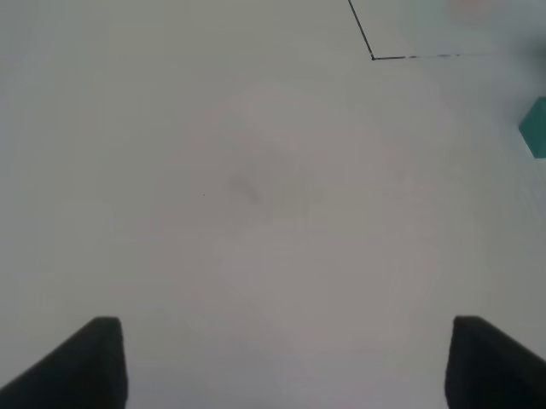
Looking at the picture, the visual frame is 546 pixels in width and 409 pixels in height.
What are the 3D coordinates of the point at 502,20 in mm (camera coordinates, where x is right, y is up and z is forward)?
(249, 207, 578)

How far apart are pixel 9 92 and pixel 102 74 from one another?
8.0 cm

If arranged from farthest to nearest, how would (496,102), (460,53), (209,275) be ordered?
(460,53)
(496,102)
(209,275)

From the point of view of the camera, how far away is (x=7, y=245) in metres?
0.37

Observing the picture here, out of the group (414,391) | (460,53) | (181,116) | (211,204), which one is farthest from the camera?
(460,53)

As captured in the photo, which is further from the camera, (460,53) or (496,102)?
(460,53)

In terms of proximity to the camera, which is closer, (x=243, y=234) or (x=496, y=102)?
(x=243, y=234)

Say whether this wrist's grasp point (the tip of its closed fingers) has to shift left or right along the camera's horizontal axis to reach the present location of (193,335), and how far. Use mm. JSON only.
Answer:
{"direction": "left", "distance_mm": 60}

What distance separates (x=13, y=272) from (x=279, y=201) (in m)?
0.20

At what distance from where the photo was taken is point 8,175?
406 millimetres

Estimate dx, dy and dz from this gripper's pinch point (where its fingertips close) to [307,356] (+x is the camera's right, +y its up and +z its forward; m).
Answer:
(0.016, -0.069, 0.222)

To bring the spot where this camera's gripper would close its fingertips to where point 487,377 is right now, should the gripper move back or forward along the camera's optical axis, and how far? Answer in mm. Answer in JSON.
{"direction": "back", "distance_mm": 20}

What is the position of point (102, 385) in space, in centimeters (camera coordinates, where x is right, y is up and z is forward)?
(-3.6, -3.6, 10.6)

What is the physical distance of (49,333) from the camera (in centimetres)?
33.9

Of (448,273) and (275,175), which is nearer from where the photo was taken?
(448,273)

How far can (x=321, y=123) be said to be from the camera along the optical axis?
0.47 m

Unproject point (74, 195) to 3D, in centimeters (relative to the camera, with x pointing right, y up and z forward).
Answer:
(-15.6, 0.9, 40.1)

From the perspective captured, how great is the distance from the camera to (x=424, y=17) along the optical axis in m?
0.57

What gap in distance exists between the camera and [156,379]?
1.080 feet

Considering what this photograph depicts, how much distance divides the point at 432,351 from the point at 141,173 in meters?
0.26

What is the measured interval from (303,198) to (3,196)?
229mm

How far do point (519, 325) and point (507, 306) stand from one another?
1.6cm

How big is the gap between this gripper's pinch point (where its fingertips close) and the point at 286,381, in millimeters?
227

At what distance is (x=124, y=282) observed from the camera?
365 mm

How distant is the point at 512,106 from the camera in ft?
1.64

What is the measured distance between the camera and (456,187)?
17.32 inches
